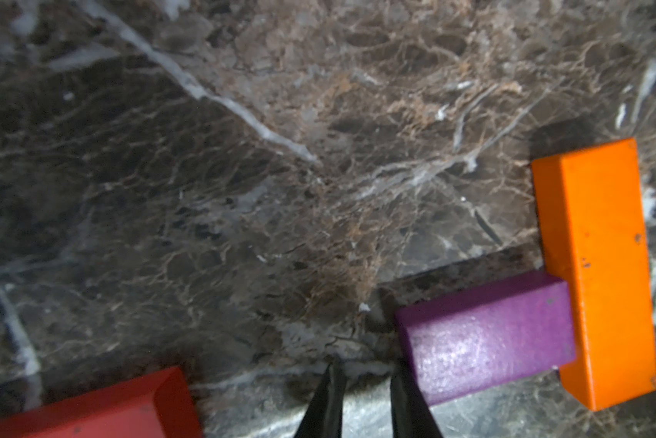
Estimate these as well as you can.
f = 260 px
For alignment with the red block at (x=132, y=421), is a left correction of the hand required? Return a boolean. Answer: True
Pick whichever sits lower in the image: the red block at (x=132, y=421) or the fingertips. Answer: The red block at (x=132, y=421)
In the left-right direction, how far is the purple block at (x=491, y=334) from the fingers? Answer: Right by 4.3 centimeters
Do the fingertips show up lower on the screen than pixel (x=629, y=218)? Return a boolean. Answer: True
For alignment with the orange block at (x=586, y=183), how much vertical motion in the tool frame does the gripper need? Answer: Up by 6.1 centimeters
